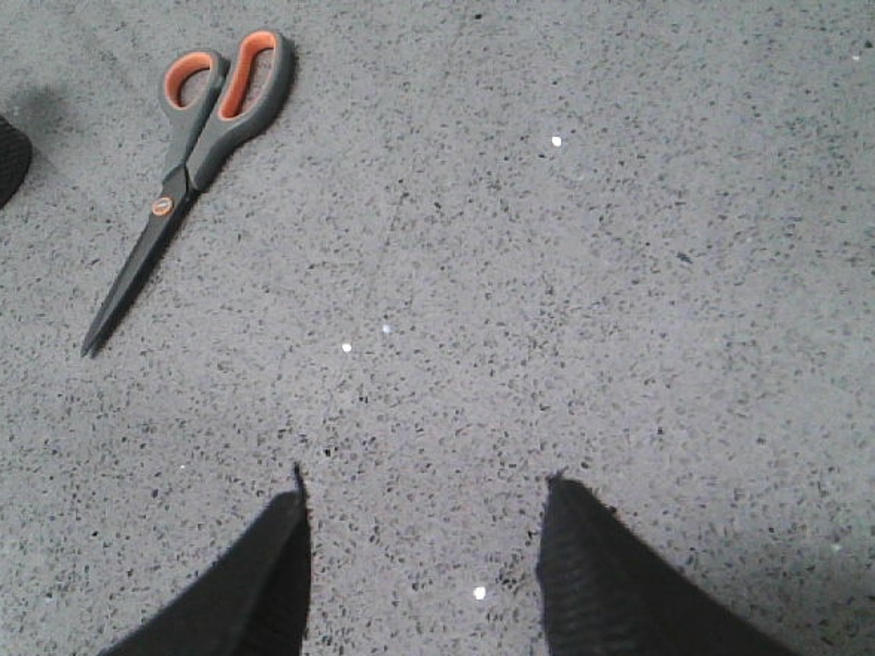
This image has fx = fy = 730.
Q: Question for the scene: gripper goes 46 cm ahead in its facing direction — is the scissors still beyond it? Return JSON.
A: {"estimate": false}
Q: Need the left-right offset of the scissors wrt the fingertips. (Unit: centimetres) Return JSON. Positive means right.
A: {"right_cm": -10.9}
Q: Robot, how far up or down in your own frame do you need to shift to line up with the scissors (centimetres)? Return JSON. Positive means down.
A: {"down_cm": -4.3}
